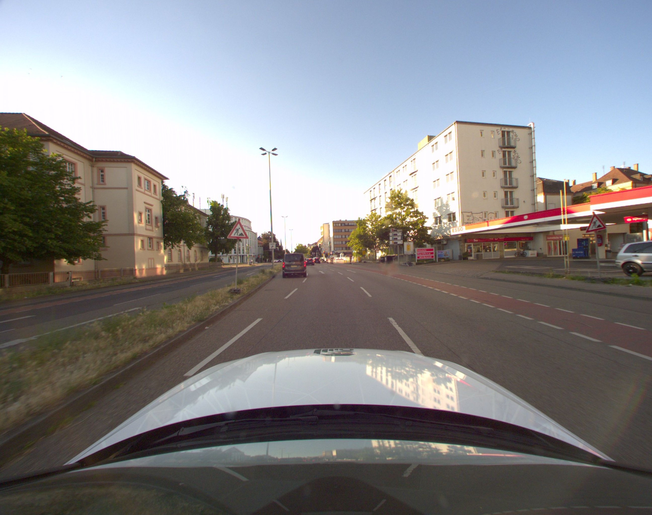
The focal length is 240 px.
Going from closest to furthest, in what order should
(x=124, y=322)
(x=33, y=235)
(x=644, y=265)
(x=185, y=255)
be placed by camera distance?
(x=124, y=322) → (x=644, y=265) → (x=33, y=235) → (x=185, y=255)

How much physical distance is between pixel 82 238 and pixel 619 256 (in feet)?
109

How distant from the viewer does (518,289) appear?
33.5 ft

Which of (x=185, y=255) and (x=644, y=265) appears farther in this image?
(x=185, y=255)

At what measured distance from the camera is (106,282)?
2241 centimetres

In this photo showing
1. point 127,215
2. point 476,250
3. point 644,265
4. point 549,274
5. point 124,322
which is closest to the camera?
point 124,322

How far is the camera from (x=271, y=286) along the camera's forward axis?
1301cm

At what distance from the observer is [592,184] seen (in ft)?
202

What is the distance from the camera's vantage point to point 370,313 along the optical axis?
21.2ft

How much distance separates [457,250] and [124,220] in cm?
4008

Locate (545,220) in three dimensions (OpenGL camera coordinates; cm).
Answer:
(1820, 298, -2065)

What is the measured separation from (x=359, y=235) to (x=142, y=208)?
34.7 metres

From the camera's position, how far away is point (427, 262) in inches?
1229

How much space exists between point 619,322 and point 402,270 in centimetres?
1838

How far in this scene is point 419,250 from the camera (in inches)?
1235

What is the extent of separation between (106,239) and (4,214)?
519 inches

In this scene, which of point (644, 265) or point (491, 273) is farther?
point (491, 273)

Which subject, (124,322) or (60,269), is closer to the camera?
(124,322)

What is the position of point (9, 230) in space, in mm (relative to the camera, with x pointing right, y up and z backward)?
(-18544, 1477, -14092)

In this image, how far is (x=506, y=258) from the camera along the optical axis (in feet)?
105

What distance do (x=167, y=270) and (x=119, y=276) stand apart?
686cm

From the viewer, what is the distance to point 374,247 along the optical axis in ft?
173

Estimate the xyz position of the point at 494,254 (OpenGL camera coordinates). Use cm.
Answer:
(2236, 26, -3322)
